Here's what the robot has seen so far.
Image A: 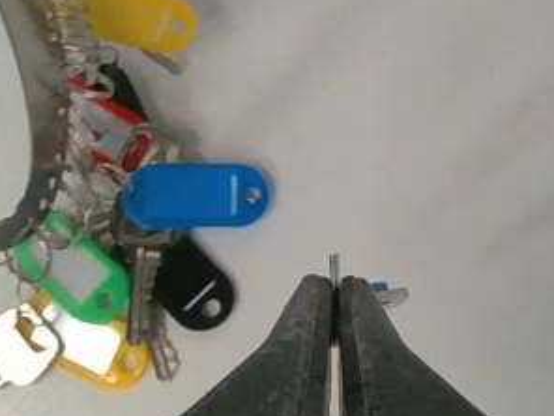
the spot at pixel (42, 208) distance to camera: 272 millimeters
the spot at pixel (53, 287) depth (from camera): 276 millimeters
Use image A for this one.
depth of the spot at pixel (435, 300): 255 millimeters
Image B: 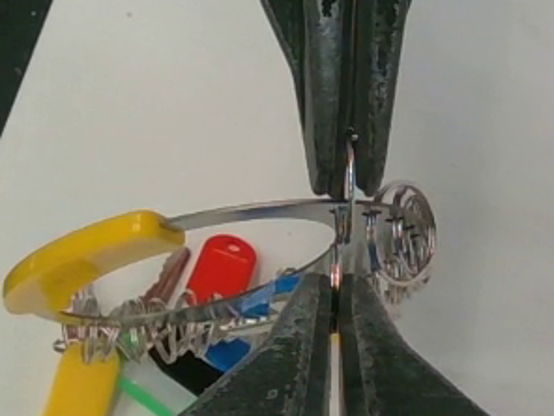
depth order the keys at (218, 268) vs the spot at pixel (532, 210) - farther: the spot at pixel (532, 210)
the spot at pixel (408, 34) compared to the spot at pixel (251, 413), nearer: the spot at pixel (251, 413)
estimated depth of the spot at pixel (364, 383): 93 millimeters
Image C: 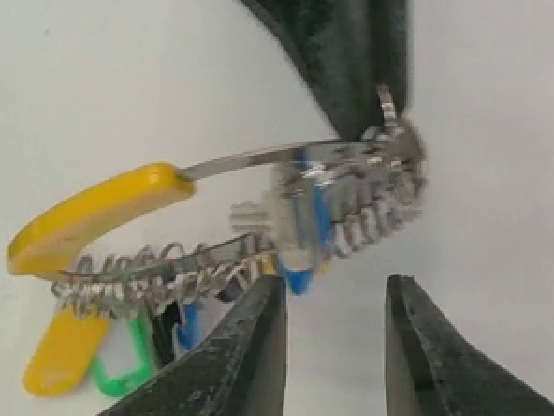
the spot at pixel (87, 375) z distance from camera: 329 millimeters
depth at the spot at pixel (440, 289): 401 millimeters
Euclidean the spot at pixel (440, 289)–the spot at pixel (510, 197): 73 millimeters
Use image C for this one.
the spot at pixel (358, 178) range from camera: 166 millimeters
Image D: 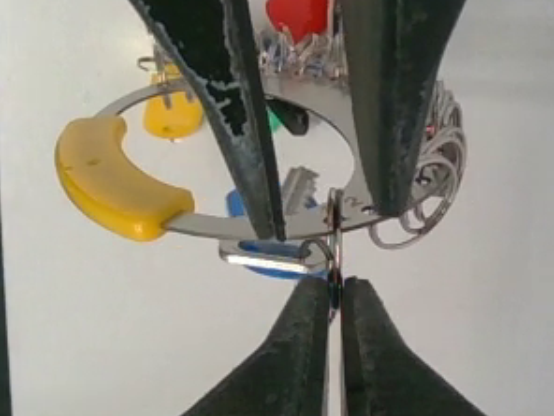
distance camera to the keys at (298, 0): 301 millimeters
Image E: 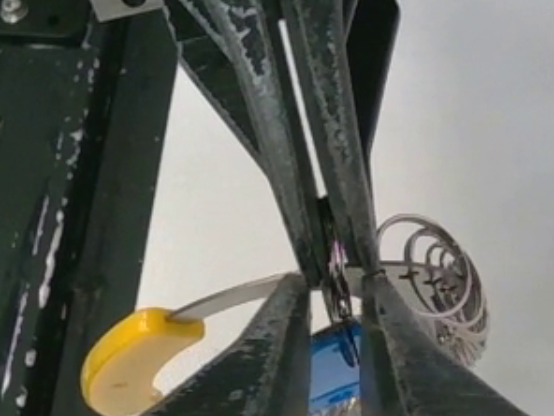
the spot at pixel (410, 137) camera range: 403 millimeters
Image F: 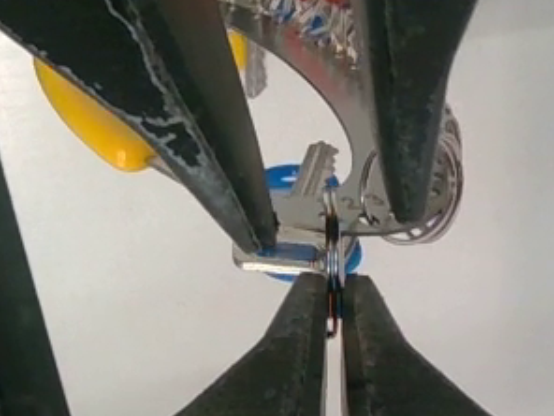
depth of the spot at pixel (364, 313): 119 millimeters
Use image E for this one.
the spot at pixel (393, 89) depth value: 416 millimeters
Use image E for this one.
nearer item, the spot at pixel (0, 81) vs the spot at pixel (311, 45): the spot at pixel (311, 45)
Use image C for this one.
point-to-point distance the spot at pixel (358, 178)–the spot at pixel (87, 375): 201 millimeters
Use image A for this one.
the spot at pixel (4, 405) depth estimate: 273 millimeters
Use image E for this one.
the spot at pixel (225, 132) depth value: 408 millimeters
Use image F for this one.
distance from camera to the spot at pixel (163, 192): 331 millimeters
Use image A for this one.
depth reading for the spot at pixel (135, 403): 264 millimeters
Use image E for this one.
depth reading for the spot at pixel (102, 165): 408 millimeters
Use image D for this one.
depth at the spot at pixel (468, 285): 378 millimeters
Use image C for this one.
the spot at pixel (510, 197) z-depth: 433 millimeters
